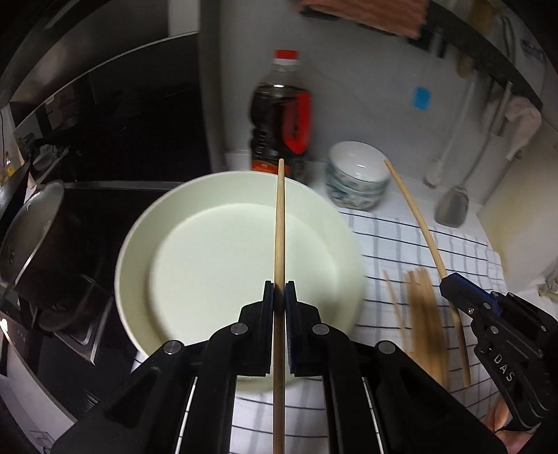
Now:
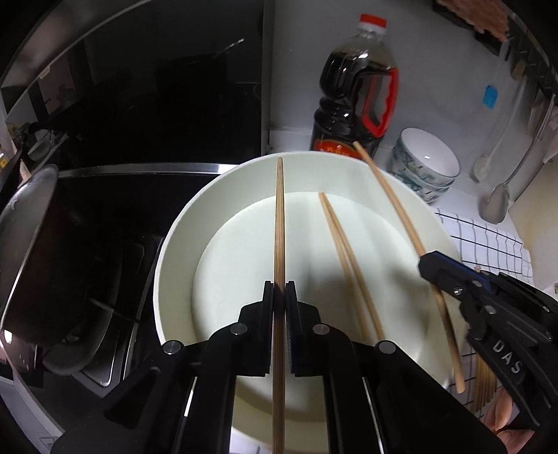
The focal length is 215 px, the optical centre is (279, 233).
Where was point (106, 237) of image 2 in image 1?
[96, 235]
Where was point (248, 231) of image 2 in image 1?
[192, 232]
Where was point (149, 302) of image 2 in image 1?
hidden
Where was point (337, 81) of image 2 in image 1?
[259, 113]
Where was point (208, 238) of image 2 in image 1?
[164, 237]
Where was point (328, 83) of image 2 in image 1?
[253, 115]
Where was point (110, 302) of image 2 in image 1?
[94, 278]
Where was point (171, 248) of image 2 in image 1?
[134, 240]
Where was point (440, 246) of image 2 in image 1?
[347, 243]
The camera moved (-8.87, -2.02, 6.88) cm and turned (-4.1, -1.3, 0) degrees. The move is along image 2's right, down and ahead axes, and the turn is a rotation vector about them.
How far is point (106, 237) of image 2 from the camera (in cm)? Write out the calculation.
In image 1: (96, 235)
Lens distortion: too large to triangulate
Estimated depth ~ 19.8 cm
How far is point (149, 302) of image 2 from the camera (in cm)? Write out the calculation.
In image 1: hidden, so can't triangulate
Estimated depth ~ 20.4 cm
